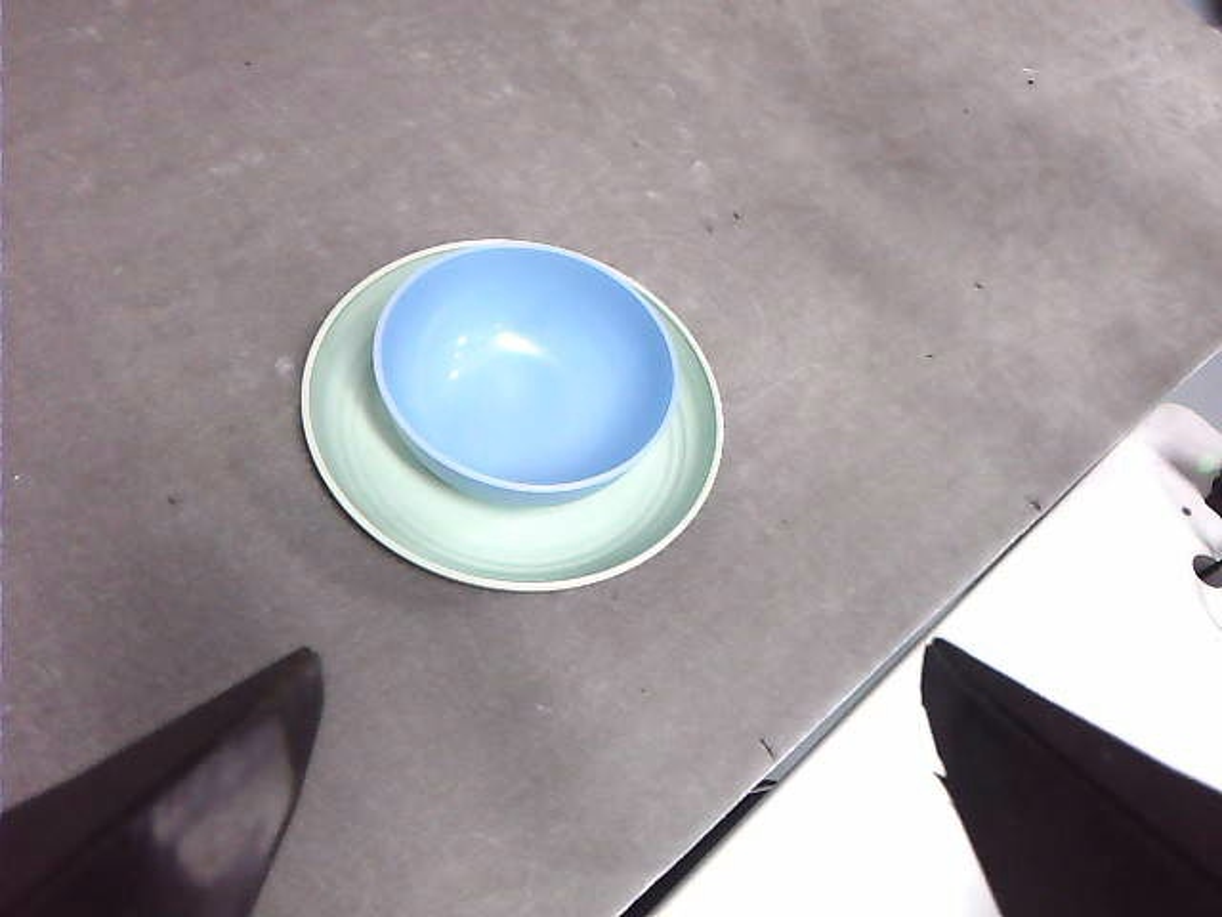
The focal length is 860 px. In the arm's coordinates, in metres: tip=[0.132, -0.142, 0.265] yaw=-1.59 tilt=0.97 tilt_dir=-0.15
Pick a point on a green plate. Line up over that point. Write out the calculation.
Green plate: pixel (527, 549)
Spot straight below the gripper: (505, 911)
Gap right in the image ≈ -0.003 m
Gap up in the image ≈ 0.146 m
Image right, in the arm's axes = (cos(yaw), sin(yaw)) = (cos(-1.59), sin(-1.59)) = (-0.019, -1.000)
Image up, in the arm's axes = (-sin(yaw), cos(yaw)) = (1.000, -0.019)
Move = gap right · image right + gap up · image up = -0.003 · (-0.019, -1.000) + 0.146 · (1.000, -0.019) = (0.146, 0.000) m
Target = tip + move = (0.132, -0.142) + (0.146, 0.000) = (0.278, -0.142) m
Length of the move = √(0.146² + 0.000²) = 0.146 m
Lined up before moving (within 0.02 m)? 0.146 ≥ 0.02, so no
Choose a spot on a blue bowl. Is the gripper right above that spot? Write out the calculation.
Blue bowl: pixel (524, 362)
Spot straight below the gripper: (505, 911)
Gap right in the image ≈ -0.012 m (measured parallel to the ground, though from here the point appears right of the landing spot)
Gap up in the image ≈ 0.250 m
Image right, in the arm's axes = (cos(yaw), sin(yaw)) = (cos(-1.59), sin(-1.59)) = (-0.019, -1.000)
Image up, in the arm's axes = (-sin(yaw), cos(yaw)) = (1.000, -0.019)
Move = gap right · image right + gap up · image up = -0.012 · (-0.019, -1.000) + 0.250 · (1.000, -0.019) = (0.250, 0.007) m
Target = tip + move = (0.132, -0.142) + (0.250, 0.007) = (0.382, -0.135) m
Length of the move = √(0.250² + 0.007²) = 0.250 m
Lined up (within 0.02 m)? 0.250 ≥ 0.02, so no
